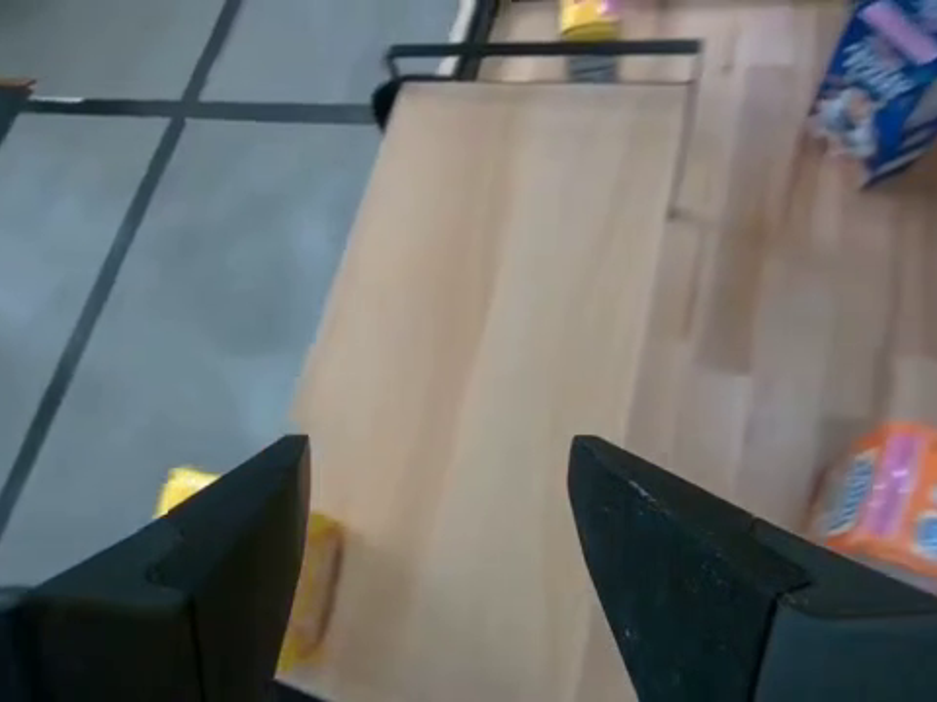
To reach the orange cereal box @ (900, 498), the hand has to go right.
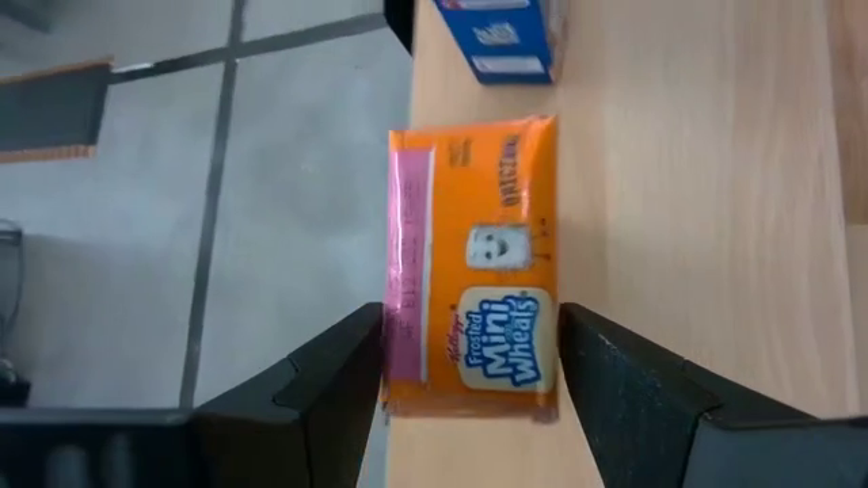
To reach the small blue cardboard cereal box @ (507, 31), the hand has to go right.
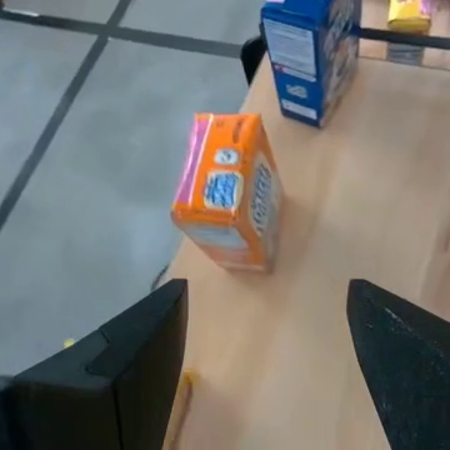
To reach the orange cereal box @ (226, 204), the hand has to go left.
